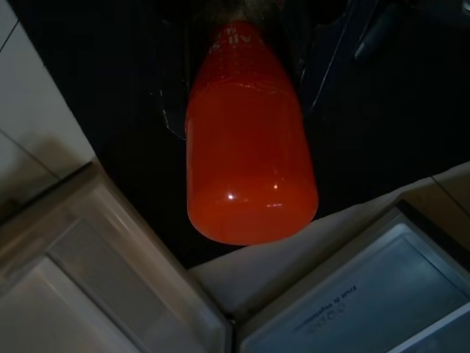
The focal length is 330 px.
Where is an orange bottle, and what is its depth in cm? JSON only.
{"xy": [253, 191], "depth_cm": 5.9}
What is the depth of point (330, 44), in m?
0.065
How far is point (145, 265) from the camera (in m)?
0.672
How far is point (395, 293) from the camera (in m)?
0.570
